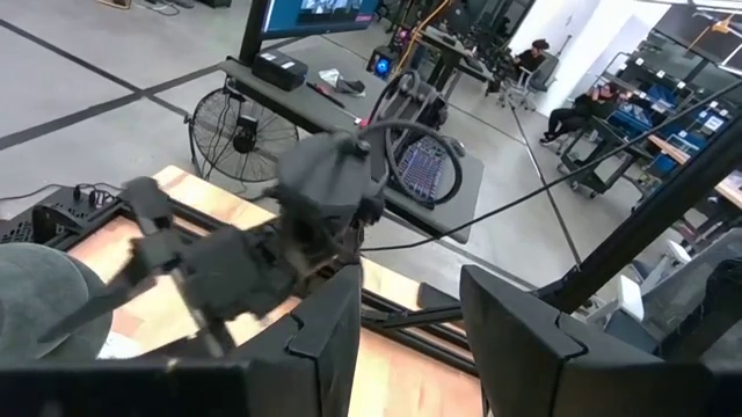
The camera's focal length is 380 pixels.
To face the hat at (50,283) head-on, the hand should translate 27.7 cm left and 10.4 cm down.
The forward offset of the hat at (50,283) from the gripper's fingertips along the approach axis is 17.0 cm.
